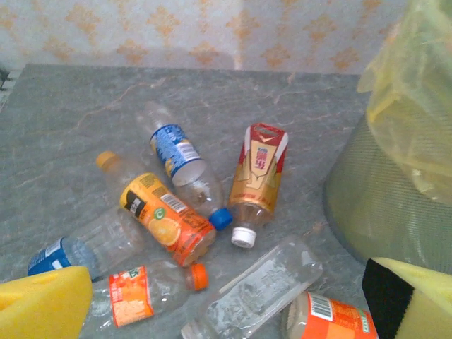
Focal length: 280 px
Which side of the yellow cap located at column 104, row 158, left or right in the image, would need padding to protect it from a sideways knock against the blue cap located at column 220, row 218? Format: JSON Answer: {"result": "right"}
Coming at the yellow cap located at column 104, row 158 from the side opposite the gripper: is that from the left or right in the image? Format: JSON Answer: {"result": "left"}
In image coordinates where y increases downward, which object has the bigger y value: the yellow cap located at column 104, row 158 or the blue cap located at column 220, row 218? Format: JSON Answer: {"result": "the blue cap"}
